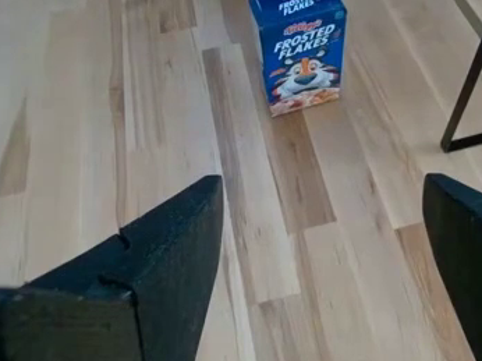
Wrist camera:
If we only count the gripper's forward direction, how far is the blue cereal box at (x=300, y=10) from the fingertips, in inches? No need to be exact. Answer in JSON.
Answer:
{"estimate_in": 11}
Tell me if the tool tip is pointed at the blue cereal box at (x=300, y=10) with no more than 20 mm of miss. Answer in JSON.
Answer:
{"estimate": true}
